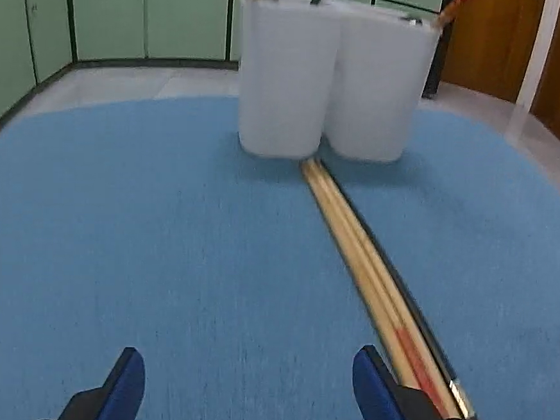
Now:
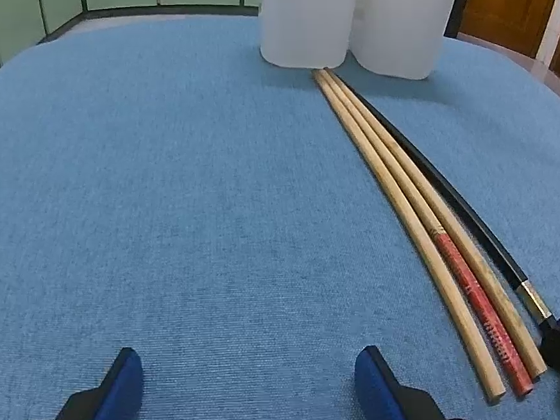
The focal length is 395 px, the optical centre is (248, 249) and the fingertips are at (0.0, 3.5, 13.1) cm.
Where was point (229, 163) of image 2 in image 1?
[204, 266]
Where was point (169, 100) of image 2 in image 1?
[152, 194]
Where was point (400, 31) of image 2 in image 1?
[372, 118]
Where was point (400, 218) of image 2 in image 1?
[369, 309]
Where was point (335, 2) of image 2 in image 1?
[309, 95]
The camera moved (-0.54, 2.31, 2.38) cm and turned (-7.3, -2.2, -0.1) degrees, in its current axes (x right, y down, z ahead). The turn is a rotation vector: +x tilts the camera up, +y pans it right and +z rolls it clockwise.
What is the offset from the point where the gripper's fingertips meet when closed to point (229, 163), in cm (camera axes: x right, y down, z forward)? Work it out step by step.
In image 1: (204, 266)
Lens distortion: small
With the camera's turn undone = (204, 266) rotated by (7.3, 2.2, 0.1) degrees = (219, 216)
Shift in y = 216 − 163 = 53 px
Pixels from centre = 216 − 249 = -33 px
Depth = (focal length × move down − pixels from centre × move ahead) / shift = (395 × 2.31 − (-33) × 2.38) / 53 = (912.45 − (-78.54)) / 53 = 990.99 / 53 = 18.7 cm
Right of the camera = (x − centre x) × depth / focal length = (229 − 248) × 18.7 / 395 = -0.9 cm
Down from the camera = (y − centre y) × depth / focal length = (163 − 249) × 18.7 / 395 = -4.1 cm
From the fingertips = (right, down, depth) − fingertips = (-0.9, -4.1, 18.7) − (0.0, 3.5, 13.1) = (-0.9, -7.6, 5.6) cm
Would the fingertips close on that exact spot? no
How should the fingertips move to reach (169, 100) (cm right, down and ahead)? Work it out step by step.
In image 1: (152, 194)
Lens distortion: too large to triangulate
Depth ≈ 22.8 cm
Right of the camera ≈ -4.9 cm
Down from the camera ≈ -9.1 cm
From the fingertips = (right, down, depth) − fingertips = (-4.9, -9.1, 22.8) − (0.0, 3.5, 13.1) = (-4.9, -12.6, 9.7) cm
Would the fingertips close on that exact spot? no
